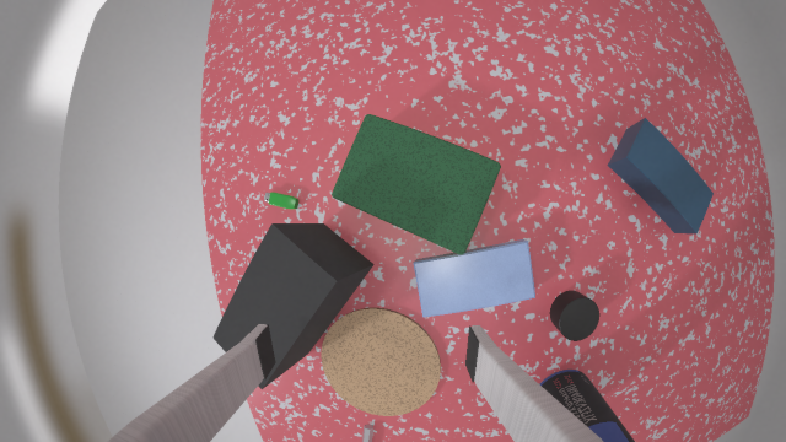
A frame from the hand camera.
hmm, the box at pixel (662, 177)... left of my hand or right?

right

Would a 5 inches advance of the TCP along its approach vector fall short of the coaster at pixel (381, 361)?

no

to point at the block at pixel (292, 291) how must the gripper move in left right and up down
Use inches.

left by 1.8 inches / up by 0.7 inches

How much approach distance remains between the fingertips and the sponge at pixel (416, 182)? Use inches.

~2.3 inches

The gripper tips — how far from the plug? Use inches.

~5.9 inches

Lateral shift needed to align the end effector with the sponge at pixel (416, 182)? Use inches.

right by 1.1 inches

